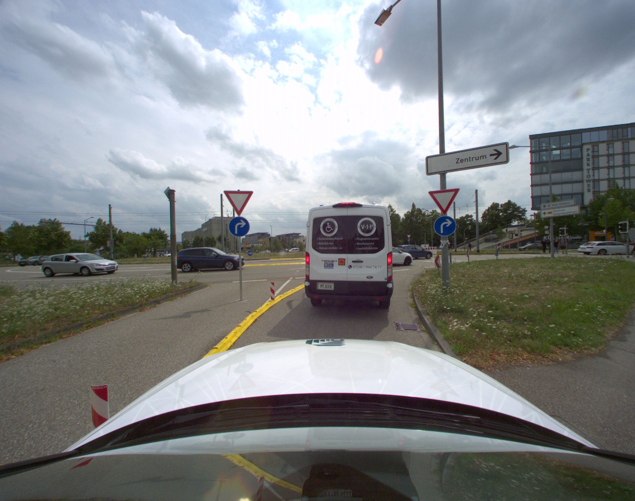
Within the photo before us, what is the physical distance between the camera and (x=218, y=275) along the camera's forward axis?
13.6 meters

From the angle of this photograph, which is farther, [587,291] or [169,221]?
[169,221]

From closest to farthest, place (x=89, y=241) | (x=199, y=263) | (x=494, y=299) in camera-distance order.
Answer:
1. (x=494, y=299)
2. (x=199, y=263)
3. (x=89, y=241)

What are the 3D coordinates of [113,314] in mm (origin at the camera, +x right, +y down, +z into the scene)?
(-4600, 1435, 5233)

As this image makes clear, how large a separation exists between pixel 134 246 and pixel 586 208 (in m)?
121

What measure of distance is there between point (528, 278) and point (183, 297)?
12.3 m

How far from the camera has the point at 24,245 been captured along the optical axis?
50281 millimetres

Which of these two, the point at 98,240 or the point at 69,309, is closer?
the point at 69,309

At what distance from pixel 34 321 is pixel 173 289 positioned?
362cm

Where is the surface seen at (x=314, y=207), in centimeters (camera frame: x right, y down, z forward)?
(-16, -95, 548)

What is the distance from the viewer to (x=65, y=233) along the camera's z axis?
49.4m

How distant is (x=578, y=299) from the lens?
535cm

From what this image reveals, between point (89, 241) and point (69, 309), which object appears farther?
point (89, 241)

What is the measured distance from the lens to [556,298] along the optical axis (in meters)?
5.58

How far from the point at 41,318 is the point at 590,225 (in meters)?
77.0

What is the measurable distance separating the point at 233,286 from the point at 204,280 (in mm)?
2999

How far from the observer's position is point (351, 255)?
5175 mm

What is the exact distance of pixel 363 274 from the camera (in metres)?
5.12

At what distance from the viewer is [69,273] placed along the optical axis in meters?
15.1

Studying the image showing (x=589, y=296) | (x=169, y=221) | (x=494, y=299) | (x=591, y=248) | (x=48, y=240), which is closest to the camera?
(x=494, y=299)

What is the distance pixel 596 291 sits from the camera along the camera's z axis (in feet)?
19.6

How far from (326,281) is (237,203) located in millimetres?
3715

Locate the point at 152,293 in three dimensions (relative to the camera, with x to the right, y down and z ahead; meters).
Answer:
(-4.90, 1.27, 6.88)
